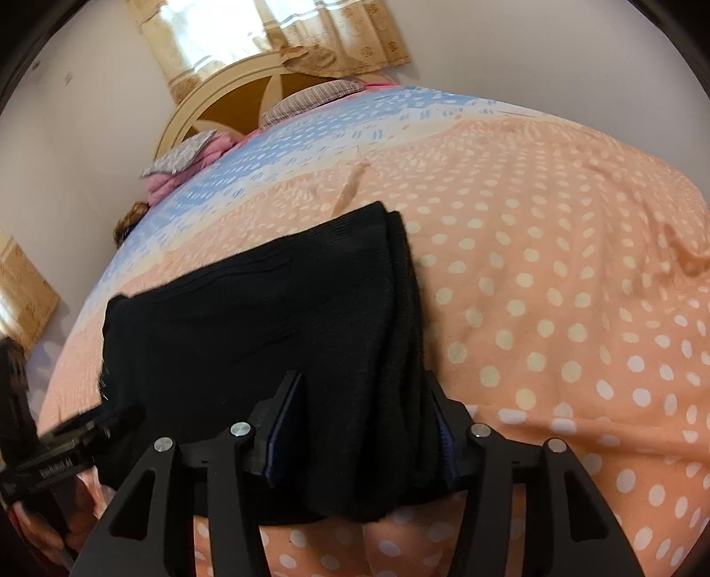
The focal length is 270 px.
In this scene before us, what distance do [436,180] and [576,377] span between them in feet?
0.596

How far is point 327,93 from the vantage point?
1.145 meters

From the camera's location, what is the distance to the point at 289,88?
1.263m

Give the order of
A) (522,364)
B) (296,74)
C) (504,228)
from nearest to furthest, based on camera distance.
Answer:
(522,364) < (504,228) < (296,74)

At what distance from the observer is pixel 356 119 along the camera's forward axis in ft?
1.877

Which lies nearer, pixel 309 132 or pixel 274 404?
pixel 274 404

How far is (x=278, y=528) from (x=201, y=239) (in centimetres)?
38.5

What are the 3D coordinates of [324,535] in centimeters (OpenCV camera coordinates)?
(-1.3, 9.1, 7.9)

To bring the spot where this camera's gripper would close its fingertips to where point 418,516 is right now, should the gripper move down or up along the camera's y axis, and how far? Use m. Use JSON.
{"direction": "down", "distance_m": 0.040}

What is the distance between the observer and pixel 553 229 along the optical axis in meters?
0.129

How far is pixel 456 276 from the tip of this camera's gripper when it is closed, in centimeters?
7.2

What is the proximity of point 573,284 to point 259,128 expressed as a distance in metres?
1.845

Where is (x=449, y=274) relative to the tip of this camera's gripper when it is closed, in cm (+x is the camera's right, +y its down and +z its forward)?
(4.7, -5.3, 0.8)

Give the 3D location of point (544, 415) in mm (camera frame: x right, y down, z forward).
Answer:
(70, 41, 79)

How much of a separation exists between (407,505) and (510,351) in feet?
0.245

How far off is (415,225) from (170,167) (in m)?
1.506

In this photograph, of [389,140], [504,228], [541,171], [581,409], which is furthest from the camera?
[389,140]

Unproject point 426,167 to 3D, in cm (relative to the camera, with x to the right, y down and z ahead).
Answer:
(6.7, -13.4, 23.5)

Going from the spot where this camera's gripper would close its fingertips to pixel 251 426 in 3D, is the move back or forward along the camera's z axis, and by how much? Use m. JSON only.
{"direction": "back", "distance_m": 0.055}

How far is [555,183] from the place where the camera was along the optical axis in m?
0.152

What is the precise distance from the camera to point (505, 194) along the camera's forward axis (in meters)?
0.161

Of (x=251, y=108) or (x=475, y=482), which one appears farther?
(x=251, y=108)

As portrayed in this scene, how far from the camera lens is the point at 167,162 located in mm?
1058

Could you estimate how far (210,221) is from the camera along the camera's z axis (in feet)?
1.349

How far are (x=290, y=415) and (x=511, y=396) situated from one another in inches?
3.28

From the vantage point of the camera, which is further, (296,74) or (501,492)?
(296,74)

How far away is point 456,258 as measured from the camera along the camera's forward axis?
0.142 meters
